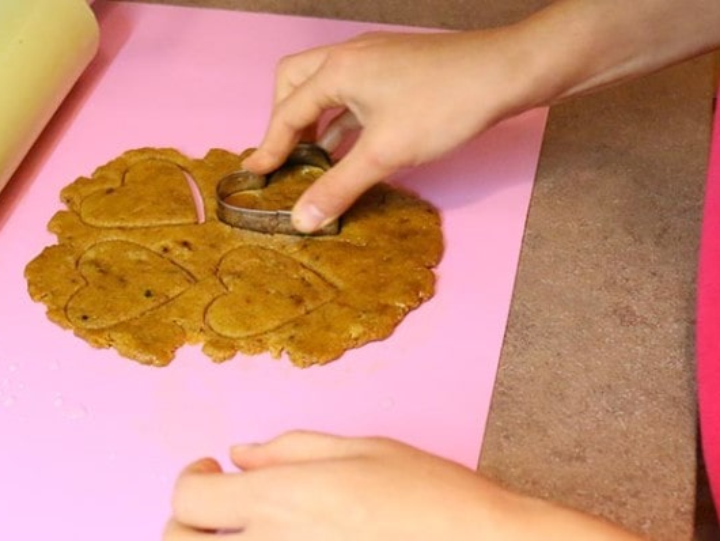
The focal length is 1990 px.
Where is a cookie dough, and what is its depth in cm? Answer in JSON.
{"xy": [224, 269], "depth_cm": 92.7}
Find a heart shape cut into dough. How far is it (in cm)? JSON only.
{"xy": [124, 284], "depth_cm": 92.4}
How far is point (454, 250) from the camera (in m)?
0.942
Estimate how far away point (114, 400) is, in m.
0.874
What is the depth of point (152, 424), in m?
0.864
